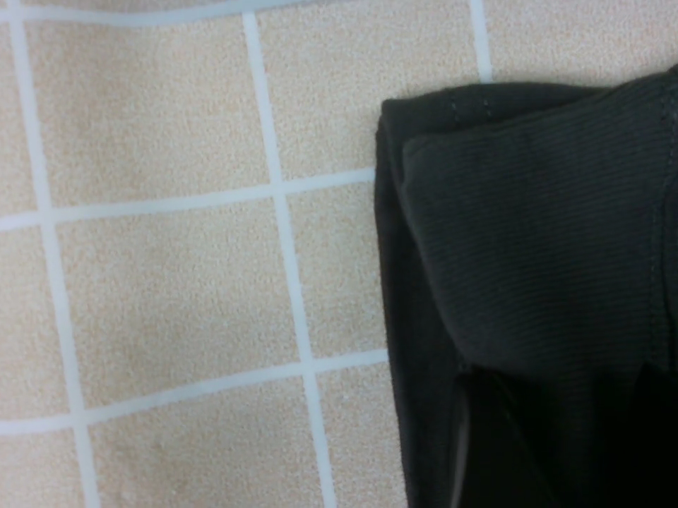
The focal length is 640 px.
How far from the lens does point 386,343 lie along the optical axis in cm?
12.8

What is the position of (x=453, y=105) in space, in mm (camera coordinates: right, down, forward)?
(22, -28, 121)

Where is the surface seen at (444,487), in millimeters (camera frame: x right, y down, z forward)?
(20, 45, 122)

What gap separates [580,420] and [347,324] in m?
0.05

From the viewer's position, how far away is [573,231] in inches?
4.48

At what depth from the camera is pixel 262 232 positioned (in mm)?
129

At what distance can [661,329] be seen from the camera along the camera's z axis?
113 mm

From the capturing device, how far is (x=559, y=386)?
10.9 centimetres

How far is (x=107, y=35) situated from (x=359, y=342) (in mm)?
79

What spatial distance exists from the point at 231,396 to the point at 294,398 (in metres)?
0.01

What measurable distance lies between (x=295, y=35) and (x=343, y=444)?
0.272 ft

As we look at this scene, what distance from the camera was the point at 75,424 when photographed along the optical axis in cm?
12.1

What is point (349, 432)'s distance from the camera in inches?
5.06

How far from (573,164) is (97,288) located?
9.1cm

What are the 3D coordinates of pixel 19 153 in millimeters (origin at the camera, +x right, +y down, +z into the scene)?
(-60, -19, 119)

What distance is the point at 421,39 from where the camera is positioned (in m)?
0.13

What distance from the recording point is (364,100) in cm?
12.9
